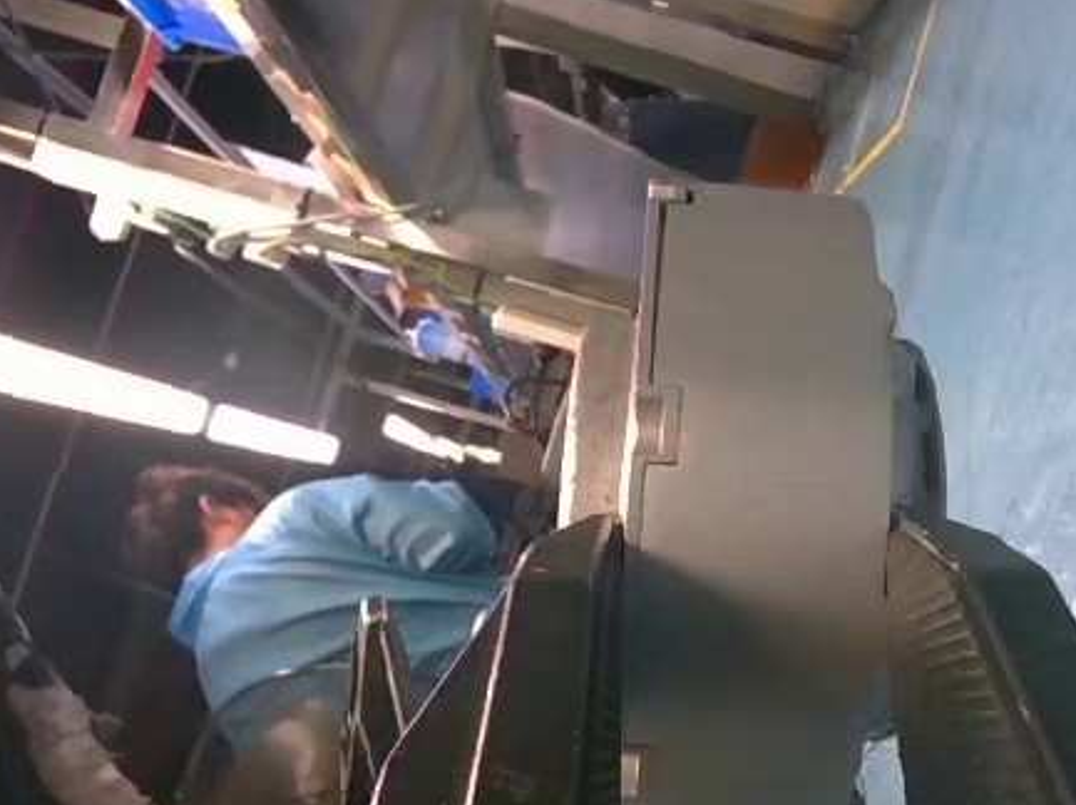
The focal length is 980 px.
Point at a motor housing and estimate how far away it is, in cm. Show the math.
Location: (754, 557)
Opposite edges: (626, 531), (886, 546)
Apparent size = sqrt((886 - 626)^2 + (546 - 531)^2) = 260 px
Real size: about 2.5 cm
Distance from the camera = focal length * real size / apparent size = 980 * 2.5 / 260 = 9.4 cm
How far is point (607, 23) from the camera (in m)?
1.021
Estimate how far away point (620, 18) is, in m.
1.007
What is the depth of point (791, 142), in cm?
101.0
